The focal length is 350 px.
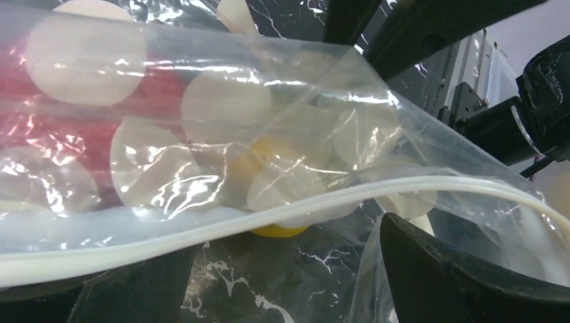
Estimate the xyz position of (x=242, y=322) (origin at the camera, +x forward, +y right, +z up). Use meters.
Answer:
(0.174, -0.021, -0.081)

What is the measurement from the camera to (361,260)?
0.23 meters

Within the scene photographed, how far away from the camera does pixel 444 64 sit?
1.457 feet

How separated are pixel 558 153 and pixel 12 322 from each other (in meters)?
0.36

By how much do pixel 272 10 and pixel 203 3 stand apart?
0.06 m

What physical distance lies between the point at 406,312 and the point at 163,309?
8.0 cm

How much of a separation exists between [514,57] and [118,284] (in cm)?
67.4

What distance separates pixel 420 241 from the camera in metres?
0.11

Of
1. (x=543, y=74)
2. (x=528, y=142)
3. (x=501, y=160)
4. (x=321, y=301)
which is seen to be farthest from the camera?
(x=501, y=160)

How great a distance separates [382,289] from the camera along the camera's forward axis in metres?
0.24

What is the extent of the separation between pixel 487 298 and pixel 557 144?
292 millimetres

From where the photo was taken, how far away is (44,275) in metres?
0.09

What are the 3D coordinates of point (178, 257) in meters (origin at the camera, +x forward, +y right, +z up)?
(0.127, -0.039, -0.035)

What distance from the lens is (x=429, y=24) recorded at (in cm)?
11.4

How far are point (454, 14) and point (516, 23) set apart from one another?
563 mm

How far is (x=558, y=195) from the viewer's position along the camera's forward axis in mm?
483

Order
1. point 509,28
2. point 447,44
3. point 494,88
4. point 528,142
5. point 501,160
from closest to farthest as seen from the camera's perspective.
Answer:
point 447,44
point 528,142
point 501,160
point 494,88
point 509,28

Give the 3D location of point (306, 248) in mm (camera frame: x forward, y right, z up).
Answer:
(213, 13, -53)

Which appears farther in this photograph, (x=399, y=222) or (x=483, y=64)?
(x=483, y=64)

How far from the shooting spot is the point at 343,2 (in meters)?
0.12

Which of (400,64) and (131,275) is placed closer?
(131,275)

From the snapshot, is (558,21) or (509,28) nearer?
(558,21)

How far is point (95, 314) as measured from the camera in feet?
0.24
